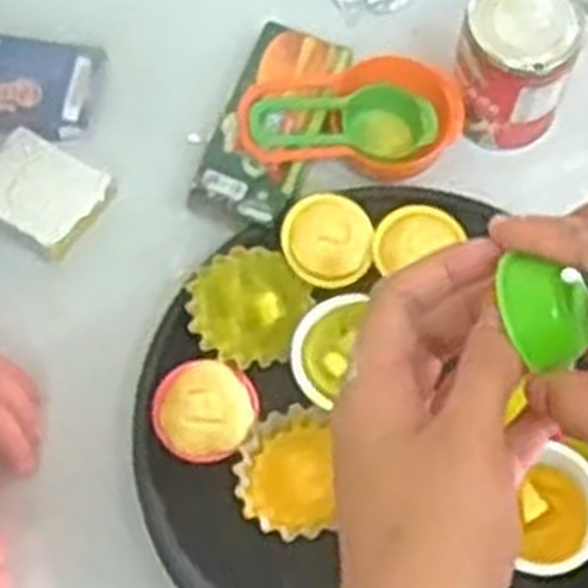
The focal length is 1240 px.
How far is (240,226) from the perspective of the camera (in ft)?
2.448

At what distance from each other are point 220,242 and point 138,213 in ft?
0.167

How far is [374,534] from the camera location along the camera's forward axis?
349 mm

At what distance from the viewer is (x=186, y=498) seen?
2.227 feet

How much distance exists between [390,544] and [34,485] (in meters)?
0.378

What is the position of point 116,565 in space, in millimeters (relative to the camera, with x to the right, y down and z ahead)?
(-92, 140, 674)

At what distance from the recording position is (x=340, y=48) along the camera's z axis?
2.530 ft

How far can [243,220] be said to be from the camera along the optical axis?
0.742 meters

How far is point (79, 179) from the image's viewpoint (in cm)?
73.5

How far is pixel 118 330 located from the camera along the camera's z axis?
28.33 inches

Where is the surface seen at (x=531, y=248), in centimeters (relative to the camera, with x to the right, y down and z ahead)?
(7.5, -1.4, 38.6)

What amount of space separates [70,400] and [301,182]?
0.187m

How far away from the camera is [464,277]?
0.400 meters

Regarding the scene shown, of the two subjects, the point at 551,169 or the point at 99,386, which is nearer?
the point at 99,386

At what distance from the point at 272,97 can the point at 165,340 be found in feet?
0.528

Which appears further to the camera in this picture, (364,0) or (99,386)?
(364,0)

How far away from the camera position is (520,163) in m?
0.780

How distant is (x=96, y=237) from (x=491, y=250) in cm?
38.5

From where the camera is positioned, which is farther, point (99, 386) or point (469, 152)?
point (469, 152)

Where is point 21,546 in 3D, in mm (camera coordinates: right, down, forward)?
(-141, 130, 678)

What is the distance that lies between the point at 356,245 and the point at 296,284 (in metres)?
0.042
